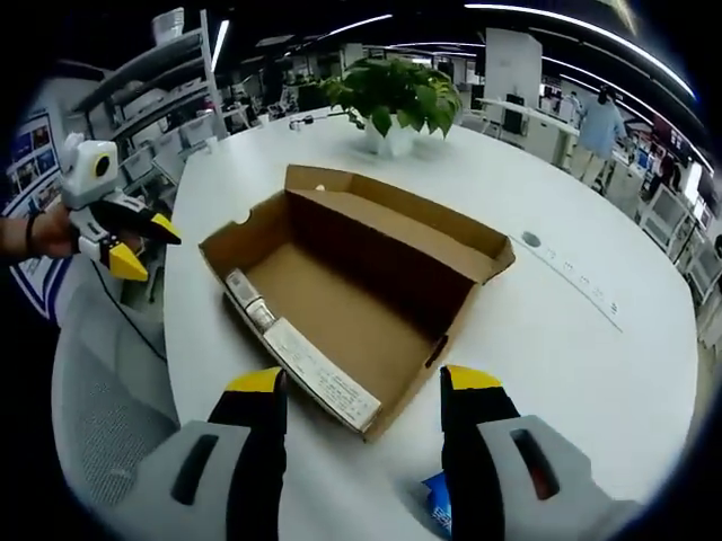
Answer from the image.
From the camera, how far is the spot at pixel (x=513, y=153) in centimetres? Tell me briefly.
About 65.1 cm from the camera.
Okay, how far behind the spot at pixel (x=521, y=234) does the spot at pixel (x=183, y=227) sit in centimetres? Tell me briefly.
11.1 cm, approximately.
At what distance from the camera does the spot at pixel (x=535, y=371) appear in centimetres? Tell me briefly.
The camera is 19.8 cm from the spot at pixel (x=535, y=371).
